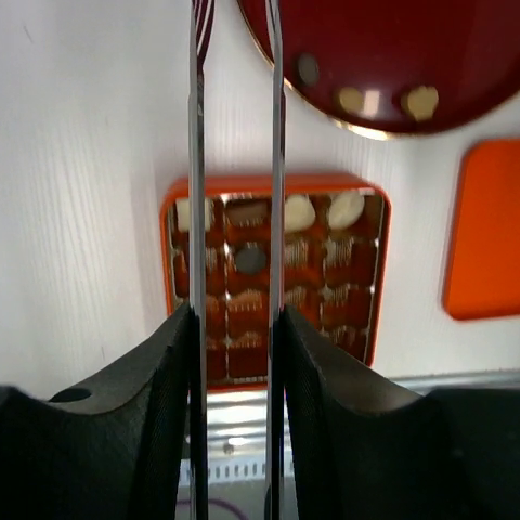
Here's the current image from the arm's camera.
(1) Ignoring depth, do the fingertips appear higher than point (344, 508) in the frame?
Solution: Yes.
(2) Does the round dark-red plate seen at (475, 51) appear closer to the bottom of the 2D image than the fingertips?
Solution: No.
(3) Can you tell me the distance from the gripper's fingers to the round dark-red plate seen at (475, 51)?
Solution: Roughly 34.4 centimeters.
